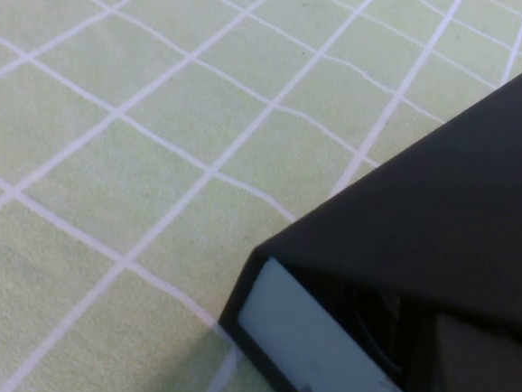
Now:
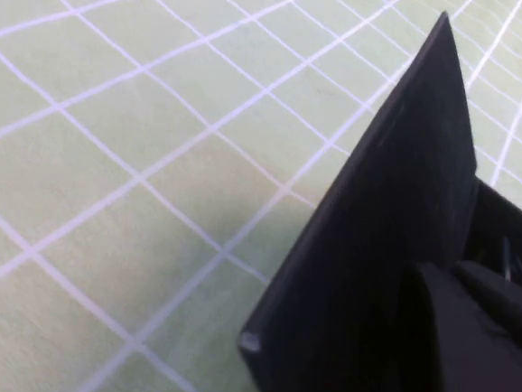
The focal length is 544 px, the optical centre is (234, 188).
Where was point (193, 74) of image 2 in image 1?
[165, 7]
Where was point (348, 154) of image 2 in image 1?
[340, 61]
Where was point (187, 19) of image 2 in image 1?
out of view
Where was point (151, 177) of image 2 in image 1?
[128, 111]
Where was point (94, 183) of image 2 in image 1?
[69, 124]
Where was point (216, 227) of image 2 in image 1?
[201, 149]
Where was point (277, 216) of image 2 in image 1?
[267, 131]
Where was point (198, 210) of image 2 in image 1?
[181, 136]
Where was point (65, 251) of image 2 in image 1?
[45, 190]
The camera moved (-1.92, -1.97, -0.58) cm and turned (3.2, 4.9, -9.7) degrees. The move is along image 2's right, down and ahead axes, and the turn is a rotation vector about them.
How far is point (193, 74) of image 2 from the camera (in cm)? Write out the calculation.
Match in image 1: (165, 7)
Lens distortion: small
With the camera's turn undone = (165, 7) rotated by (-3.2, -4.9, 9.7) degrees = (148, 25)
Shift in y = 25 − 74 = -49 px
Pixels from centre = 25 − 188 = -163 px
Depth = (focal length × move down − pixels from centre × move ahead) / shift = (544 × (-1.97) − (-163) × (-0.58)) / (-49) = (-1071.68 − 94.54) / (-49) = -1166.22 / (-49) = 23.8 cm
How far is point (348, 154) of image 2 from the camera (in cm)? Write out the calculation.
Match in image 1: (340, 61)
Lens distortion: small
With the camera's turn undone = (340, 61) rotated by (-3.2, -4.9, 9.7) degrees = (309, 109)
Shift in y = 109 − 154 = -45 px
Pixels from centre = 109 − 188 = -79 px
Depth = (focal length × move down − pixels from centre × move ahead) / shift = (544 × (-1.97) − (-79) × (-0.58)) / (-45) = (-1071.68 − 45.82) / (-45) = -1117.5 / (-45) = 24.8 cm
